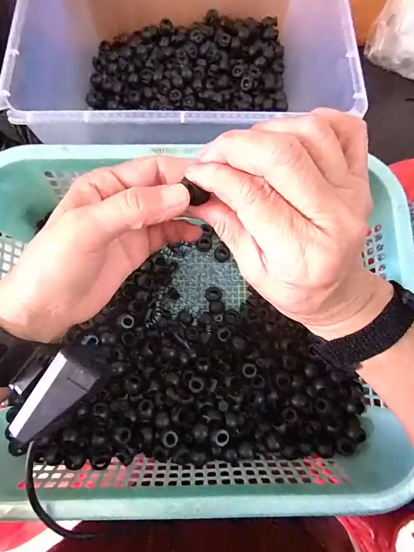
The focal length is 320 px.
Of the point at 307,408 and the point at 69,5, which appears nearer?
the point at 307,408

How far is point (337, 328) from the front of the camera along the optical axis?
7.77 inches

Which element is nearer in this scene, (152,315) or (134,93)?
(152,315)

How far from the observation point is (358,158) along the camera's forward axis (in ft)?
0.540

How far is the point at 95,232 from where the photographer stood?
0.159 meters

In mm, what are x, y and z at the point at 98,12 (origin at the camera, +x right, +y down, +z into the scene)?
(-149, -352, 451)

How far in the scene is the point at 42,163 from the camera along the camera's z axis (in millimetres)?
300

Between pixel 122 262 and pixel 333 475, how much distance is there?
0.781 feet

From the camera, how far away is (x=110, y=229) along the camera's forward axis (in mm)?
161

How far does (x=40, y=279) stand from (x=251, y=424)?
22.3 cm

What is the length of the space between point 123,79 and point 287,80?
21.4cm

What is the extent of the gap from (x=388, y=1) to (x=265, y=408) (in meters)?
0.540

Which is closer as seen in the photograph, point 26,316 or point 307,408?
point 26,316

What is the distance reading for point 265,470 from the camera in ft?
0.848

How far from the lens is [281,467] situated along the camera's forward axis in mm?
264

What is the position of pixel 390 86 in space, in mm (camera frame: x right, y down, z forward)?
(282, -289, 527)

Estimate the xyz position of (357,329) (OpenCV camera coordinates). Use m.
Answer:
(0.091, 0.034, 0.194)

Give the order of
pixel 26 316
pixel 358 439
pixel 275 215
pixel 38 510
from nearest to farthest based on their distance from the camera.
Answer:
1. pixel 275 215
2. pixel 26 316
3. pixel 38 510
4. pixel 358 439

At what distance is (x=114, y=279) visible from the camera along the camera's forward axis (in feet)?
0.704

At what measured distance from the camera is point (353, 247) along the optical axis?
0.150 metres

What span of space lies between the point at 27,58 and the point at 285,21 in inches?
12.90

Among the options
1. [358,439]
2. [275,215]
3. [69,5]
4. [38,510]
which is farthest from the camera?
[69,5]

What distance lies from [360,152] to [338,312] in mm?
85
